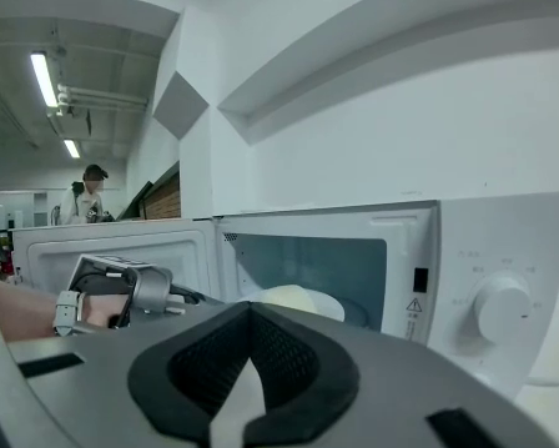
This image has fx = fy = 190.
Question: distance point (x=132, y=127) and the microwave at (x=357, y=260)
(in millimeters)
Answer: My estimate is 4787 millimeters.

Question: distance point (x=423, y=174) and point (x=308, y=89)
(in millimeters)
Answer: My estimate is 458 millimeters.

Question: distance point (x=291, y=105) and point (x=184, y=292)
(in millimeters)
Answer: My estimate is 695 millimeters.

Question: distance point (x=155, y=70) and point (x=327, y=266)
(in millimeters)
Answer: My estimate is 3255 millimeters.

